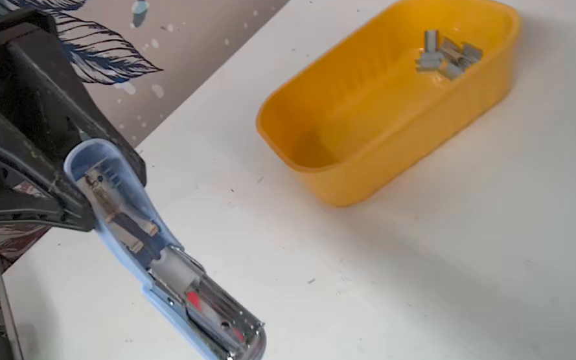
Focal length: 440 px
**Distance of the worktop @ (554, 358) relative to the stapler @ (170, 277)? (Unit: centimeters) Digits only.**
25.6

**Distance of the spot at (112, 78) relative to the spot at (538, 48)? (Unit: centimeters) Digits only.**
60.0

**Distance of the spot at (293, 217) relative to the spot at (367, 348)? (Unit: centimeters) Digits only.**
15.8

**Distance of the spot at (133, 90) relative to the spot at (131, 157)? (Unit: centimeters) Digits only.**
62.6

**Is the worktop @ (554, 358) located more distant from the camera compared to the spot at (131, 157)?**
Yes

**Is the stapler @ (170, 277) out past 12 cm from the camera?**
Yes

